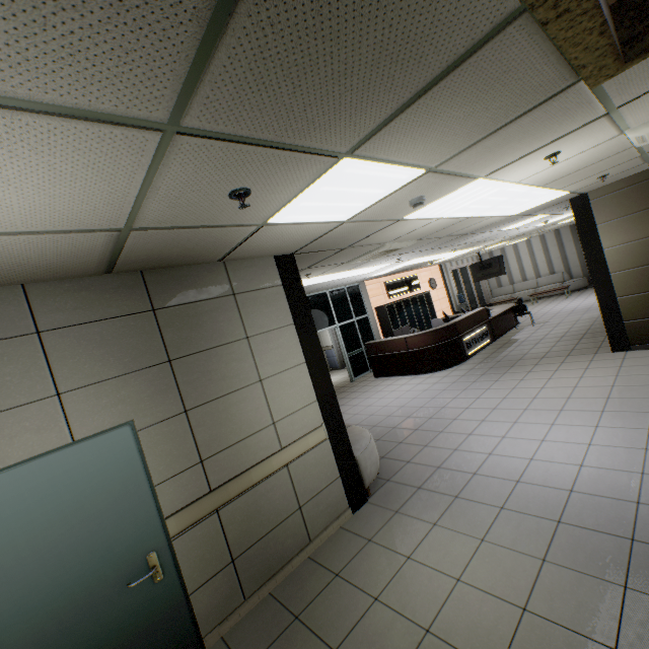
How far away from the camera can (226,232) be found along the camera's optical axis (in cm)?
261

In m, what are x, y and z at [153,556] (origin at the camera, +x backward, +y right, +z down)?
(-2.46, -1.29, 1.76)

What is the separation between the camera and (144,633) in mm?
2369

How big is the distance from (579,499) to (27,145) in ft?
15.4

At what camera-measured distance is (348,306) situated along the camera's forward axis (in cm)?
1175

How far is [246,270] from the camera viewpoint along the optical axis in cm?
365

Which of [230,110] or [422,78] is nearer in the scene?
[230,110]

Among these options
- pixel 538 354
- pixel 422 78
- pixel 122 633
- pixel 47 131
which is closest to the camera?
pixel 47 131

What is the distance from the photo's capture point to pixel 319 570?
3248 mm

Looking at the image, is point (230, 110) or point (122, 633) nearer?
point (230, 110)

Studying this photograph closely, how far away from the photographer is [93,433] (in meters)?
2.54

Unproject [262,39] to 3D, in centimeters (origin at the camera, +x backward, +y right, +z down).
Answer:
(-100, -19, -88)

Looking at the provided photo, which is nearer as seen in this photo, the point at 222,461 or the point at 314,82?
the point at 314,82

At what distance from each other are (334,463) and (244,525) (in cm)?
122

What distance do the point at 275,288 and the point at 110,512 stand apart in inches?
99.6

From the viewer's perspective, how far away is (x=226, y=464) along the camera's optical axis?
3139mm

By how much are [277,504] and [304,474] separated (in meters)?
0.43

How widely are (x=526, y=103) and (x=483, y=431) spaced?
4487mm

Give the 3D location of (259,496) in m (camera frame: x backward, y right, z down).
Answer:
(-3.29, -0.66, 1.74)

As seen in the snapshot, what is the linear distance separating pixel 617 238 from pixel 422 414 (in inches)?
200

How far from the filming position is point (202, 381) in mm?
3129

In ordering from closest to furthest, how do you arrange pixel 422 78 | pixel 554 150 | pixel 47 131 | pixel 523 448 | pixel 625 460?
pixel 47 131
pixel 422 78
pixel 554 150
pixel 625 460
pixel 523 448

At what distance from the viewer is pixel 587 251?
261 inches
